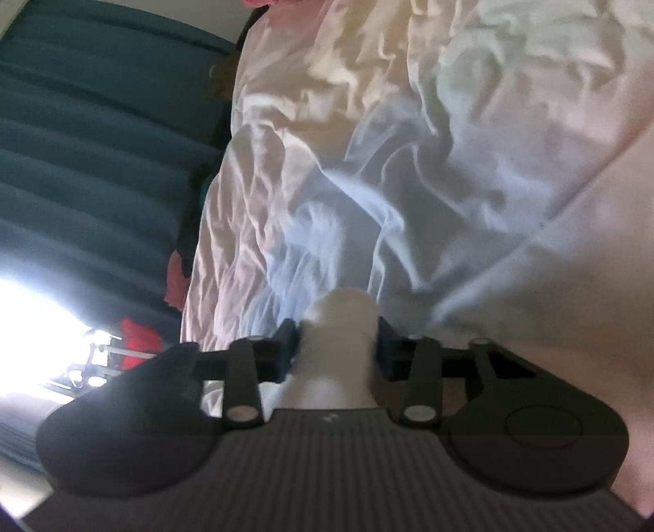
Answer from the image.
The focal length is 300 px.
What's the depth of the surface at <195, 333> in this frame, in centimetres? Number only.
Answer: 47.1
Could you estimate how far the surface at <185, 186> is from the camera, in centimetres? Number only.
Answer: 135.3
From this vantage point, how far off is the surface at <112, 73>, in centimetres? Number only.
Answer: 103.1
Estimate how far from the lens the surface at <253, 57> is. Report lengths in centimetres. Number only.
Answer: 50.3
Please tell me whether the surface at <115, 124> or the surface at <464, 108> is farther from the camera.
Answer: surface at <115, 124>
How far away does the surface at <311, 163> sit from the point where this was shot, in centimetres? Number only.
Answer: 29.9
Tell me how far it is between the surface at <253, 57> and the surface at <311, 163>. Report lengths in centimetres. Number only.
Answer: 39.6
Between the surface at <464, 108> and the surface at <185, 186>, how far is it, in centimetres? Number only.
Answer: 145.9
